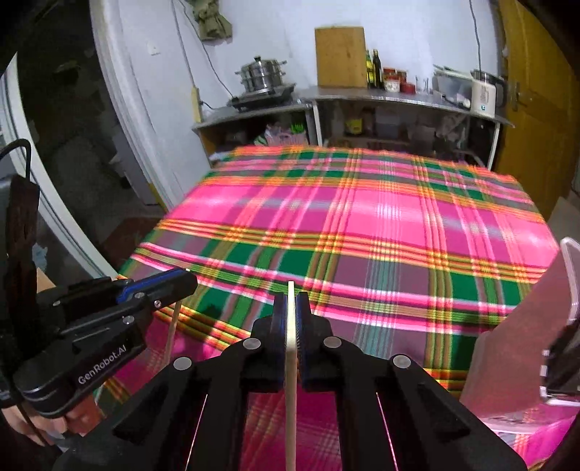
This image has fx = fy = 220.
Input: The spot at pixel [246, 126] from the spot at pixel [414, 352], distance (centimetres)? Number only.
Output: 142.5
Input: Depth of the spot at pixel [224, 337] from the viewer (centimetres)? Number only.
Output: 20.9
Input: Straight-line distance, the spot at pixel [429, 322] to the spot at pixel [197, 120] (centimetres)? Number only.
Output: 143.7
Input: i need the depth for the spot at pixel [420, 315]
Answer in centimetres. Number only.
Output: 18.2
